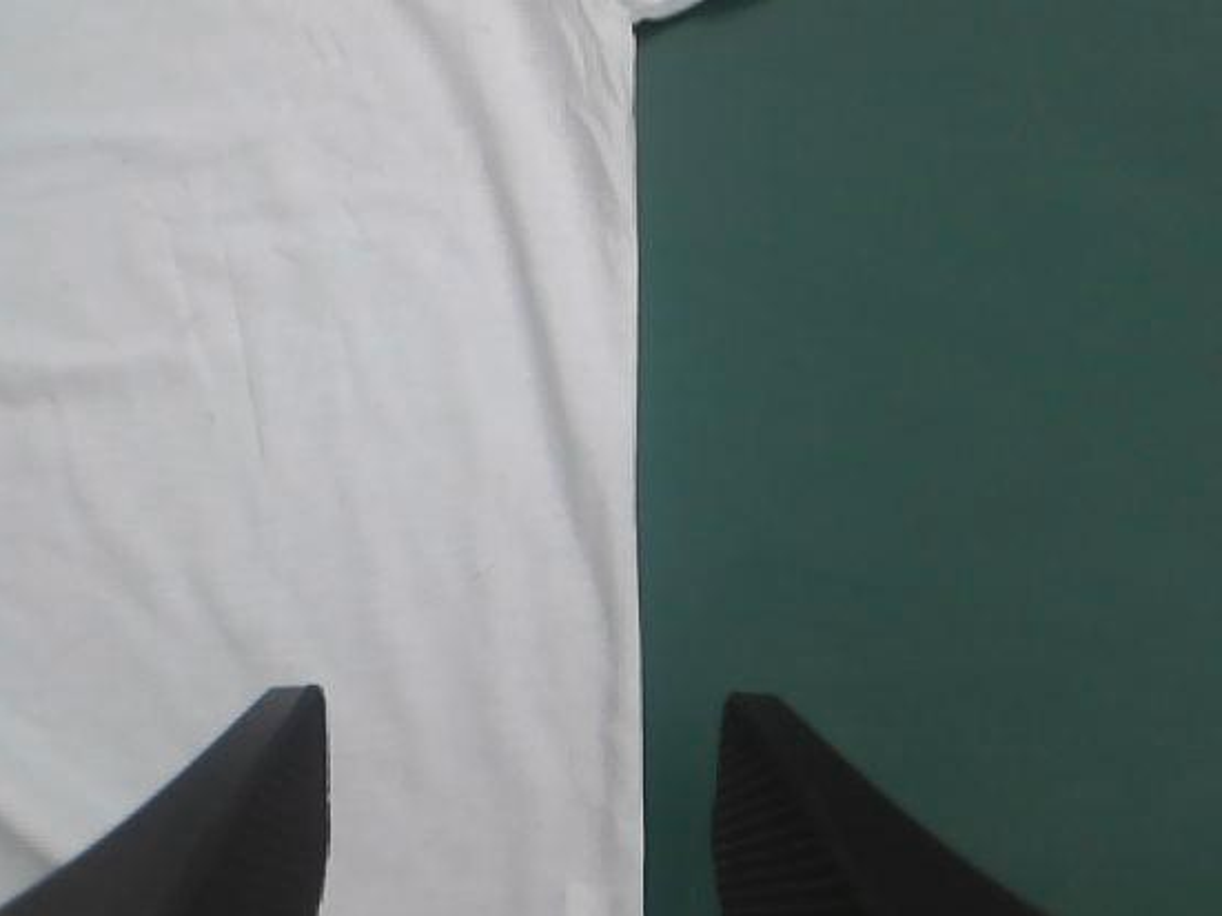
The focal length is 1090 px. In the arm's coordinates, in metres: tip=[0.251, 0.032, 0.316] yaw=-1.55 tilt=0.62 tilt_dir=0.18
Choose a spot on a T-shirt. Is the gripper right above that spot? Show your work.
T-shirt: at (218, 311)
Spot straight below the gripper: (591, 763)
Gap right in the image ≈ -0.132 m
Gap up in the image ≈ 0.154 m
Image right, in the arm's axes = (cos(yaw), sin(yaw)) = (cos(-1.55), sin(-1.55)) = (0.021, -1.000)
Image up, in the arm's axes = (-sin(yaw), cos(yaw)) = (1.000, 0.021)
Move = gap right × image right + gap up × image up = -0.132 × (0.021, -1.000) + 0.154 × (1.000, 0.021) = (0.151, 0.135) m
Goal = tip + move = (0.251, 0.032) + (0.151, 0.135) = (0.402, 0.167) m
Length of the move = √(0.151² + 0.135²) = 0.203 m
Lined up (within 0.02 m)? 0.203 ≥ 0.02, so no
